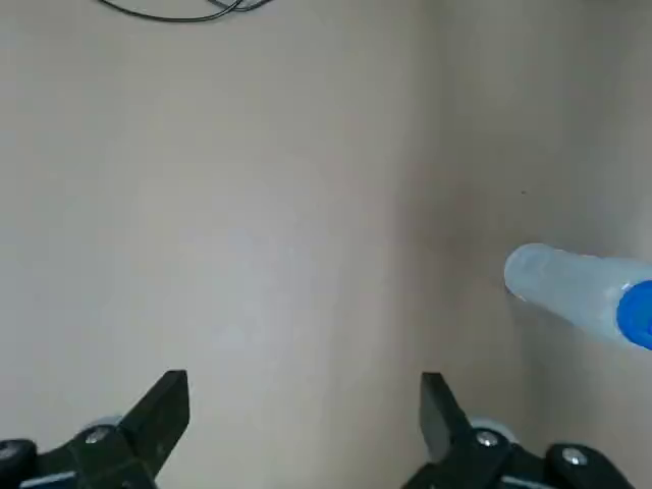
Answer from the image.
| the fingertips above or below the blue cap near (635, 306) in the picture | below |
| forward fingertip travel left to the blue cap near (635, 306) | 8 in |
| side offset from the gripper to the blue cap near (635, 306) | right 11 in |
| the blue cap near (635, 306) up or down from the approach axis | down |
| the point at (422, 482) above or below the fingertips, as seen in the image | below |
